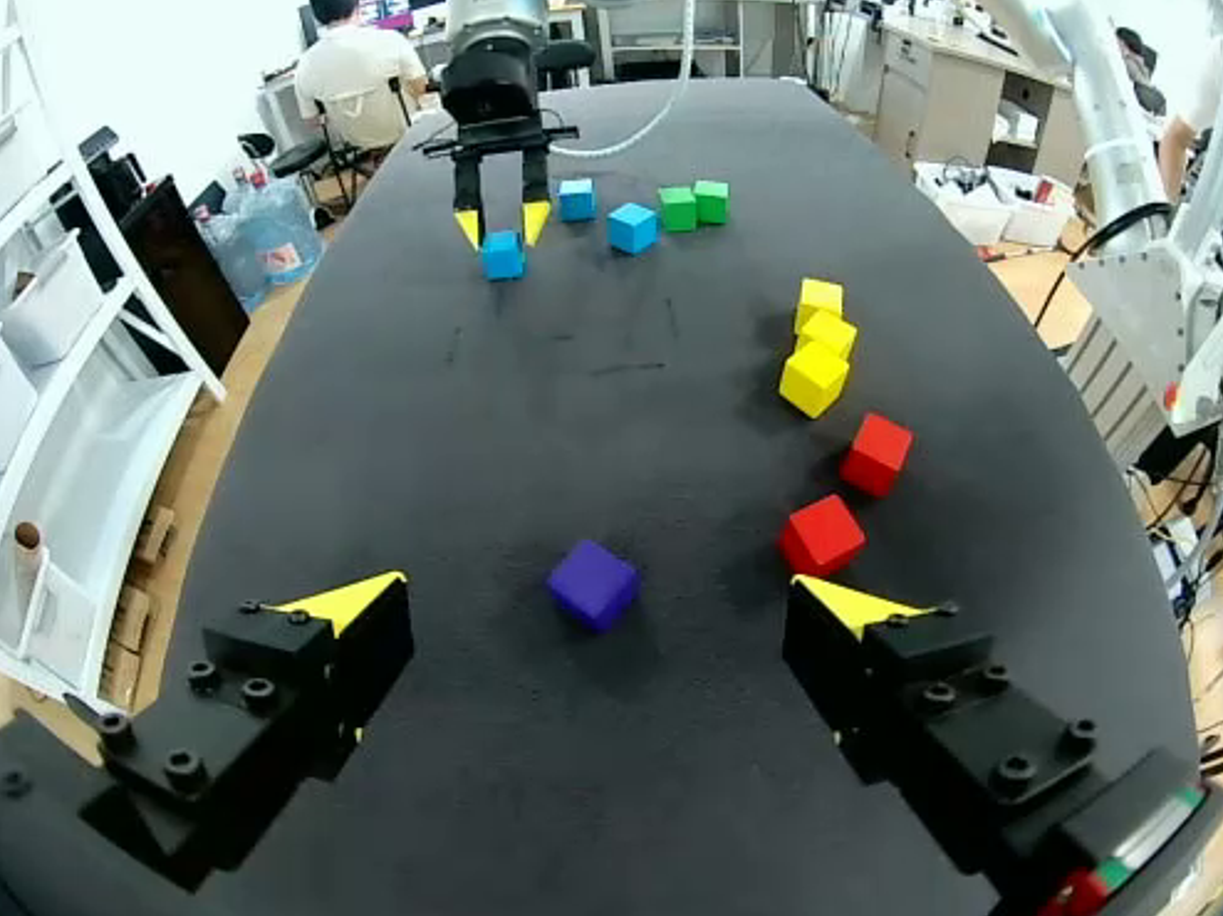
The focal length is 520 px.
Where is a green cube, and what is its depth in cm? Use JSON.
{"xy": [711, 194], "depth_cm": 44.2}
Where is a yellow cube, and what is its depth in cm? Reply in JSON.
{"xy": [810, 375], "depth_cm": 29.3}
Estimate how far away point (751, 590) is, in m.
0.244
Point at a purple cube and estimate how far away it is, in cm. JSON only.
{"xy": [590, 585], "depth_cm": 22.6}
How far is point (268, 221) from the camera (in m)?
1.694
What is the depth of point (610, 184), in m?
0.532
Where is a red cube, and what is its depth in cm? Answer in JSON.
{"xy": [877, 456], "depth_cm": 25.2}
